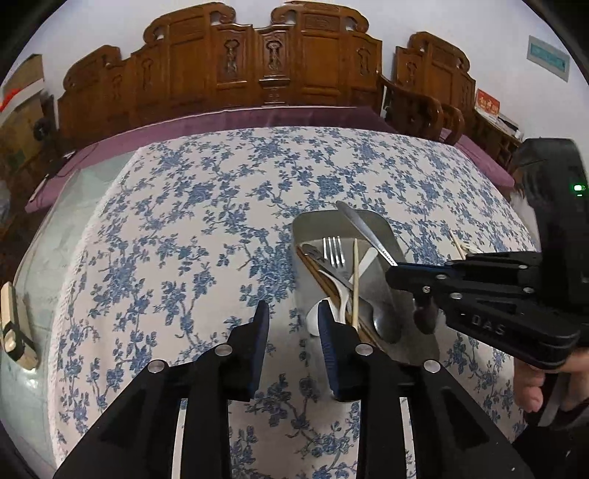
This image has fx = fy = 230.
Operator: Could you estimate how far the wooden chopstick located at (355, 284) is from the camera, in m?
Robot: Looks like 0.260 m.
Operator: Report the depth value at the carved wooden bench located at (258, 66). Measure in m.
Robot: Looks like 0.861 m.
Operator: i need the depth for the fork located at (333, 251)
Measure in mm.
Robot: I'd say 291 mm.
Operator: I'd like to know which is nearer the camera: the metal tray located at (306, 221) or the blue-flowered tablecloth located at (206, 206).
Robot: The metal tray is closest.
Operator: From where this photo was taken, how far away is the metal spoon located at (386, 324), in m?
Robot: 0.237 m or so.
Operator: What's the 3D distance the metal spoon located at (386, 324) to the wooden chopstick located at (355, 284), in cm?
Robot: About 6.1 cm, straight-line.
